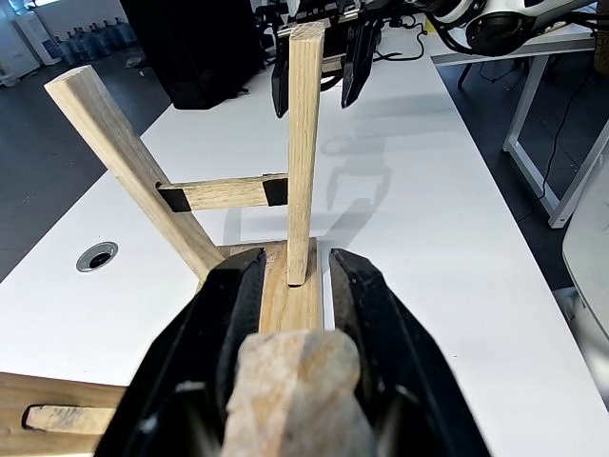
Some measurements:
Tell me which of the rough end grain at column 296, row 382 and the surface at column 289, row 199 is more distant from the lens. the surface at column 289, row 199
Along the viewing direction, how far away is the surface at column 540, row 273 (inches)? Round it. 12 in
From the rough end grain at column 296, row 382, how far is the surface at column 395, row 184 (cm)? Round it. 41 cm
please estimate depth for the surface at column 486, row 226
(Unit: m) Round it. 0.35 m
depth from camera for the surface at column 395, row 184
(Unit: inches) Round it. 17 in
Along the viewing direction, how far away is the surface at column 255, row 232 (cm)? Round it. 39 cm
